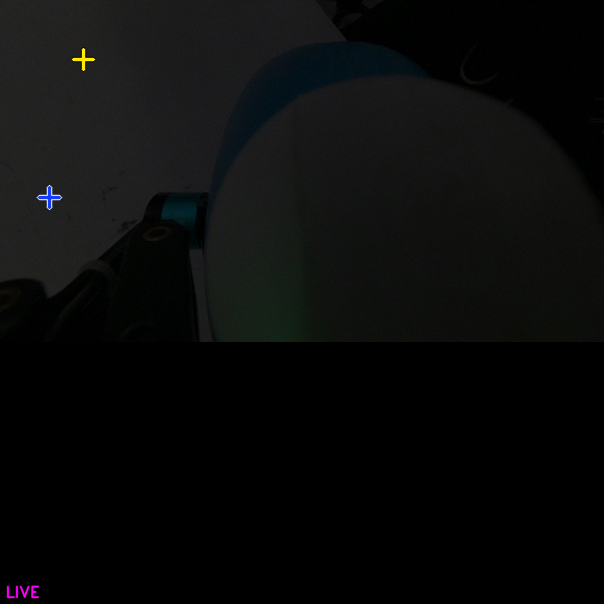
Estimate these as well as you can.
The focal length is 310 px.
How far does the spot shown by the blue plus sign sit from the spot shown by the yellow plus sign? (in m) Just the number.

0.127

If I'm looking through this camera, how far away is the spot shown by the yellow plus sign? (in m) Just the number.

0.279

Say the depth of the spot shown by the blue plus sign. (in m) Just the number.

0.247

